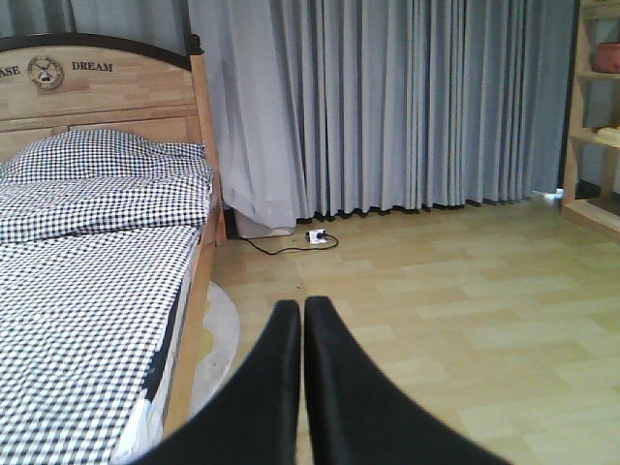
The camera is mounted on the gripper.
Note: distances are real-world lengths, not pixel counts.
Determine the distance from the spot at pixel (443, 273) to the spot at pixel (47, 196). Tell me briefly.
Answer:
Somewhere around 1.70 meters.
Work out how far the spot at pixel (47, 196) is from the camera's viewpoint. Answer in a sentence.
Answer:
I'd estimate 1.78 meters.
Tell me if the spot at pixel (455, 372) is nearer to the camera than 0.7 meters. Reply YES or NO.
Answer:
NO
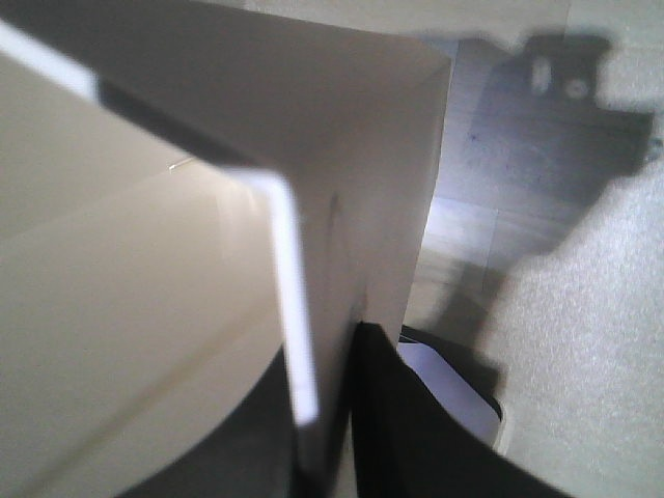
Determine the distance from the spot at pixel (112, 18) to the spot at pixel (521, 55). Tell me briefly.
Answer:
Somewhere around 0.60 meters.
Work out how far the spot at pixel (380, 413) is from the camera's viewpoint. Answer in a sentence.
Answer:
I'd estimate 0.08 meters.
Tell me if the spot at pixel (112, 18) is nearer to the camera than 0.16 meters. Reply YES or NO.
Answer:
YES
